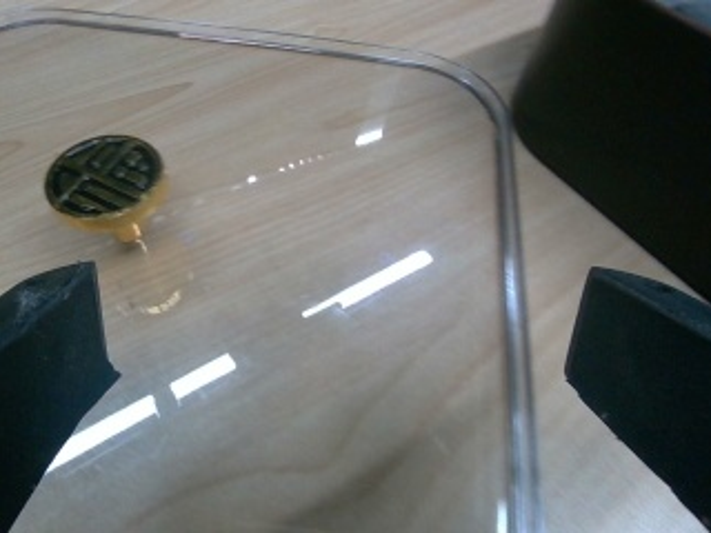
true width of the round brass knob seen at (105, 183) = 0.031m
